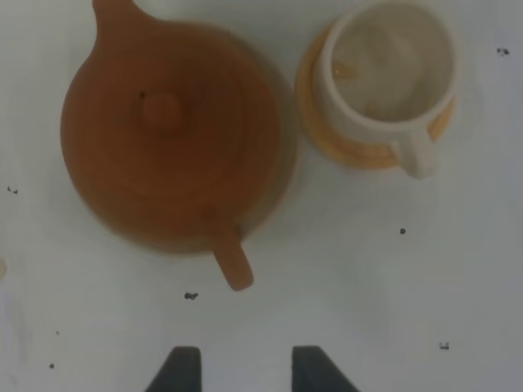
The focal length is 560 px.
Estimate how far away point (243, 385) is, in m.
0.262
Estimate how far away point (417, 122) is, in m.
0.219
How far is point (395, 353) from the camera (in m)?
0.257
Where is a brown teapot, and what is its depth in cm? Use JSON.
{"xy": [170, 137], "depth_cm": 19.6}
